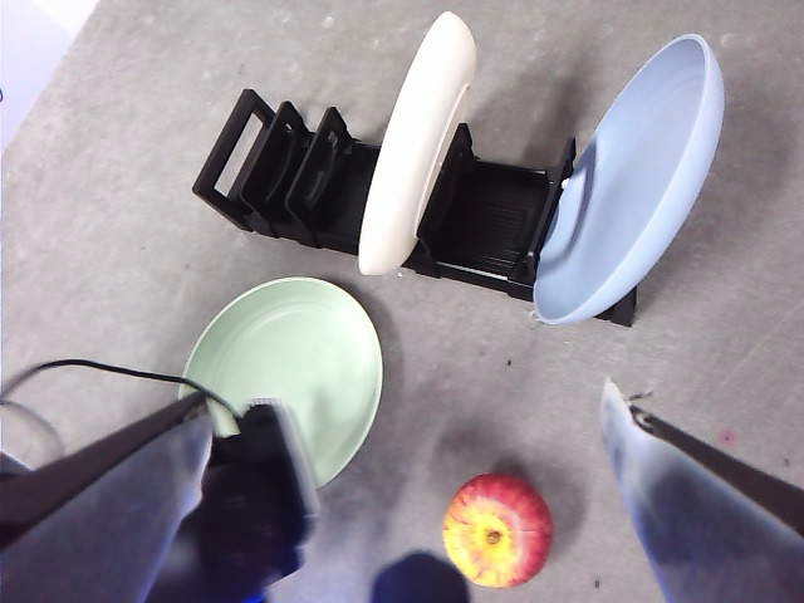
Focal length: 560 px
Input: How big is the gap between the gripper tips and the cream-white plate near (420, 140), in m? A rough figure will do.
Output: around 0.24 m
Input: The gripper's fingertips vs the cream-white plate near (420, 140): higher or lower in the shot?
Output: lower
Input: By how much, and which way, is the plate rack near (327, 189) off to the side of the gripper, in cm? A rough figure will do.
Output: left by 8 cm
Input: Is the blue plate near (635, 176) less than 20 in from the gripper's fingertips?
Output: yes
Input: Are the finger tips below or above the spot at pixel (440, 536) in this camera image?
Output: above
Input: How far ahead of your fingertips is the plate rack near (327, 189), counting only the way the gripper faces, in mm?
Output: around 440 mm
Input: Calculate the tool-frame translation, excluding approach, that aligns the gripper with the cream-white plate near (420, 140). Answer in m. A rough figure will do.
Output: right by 0.01 m, then up by 0.04 m
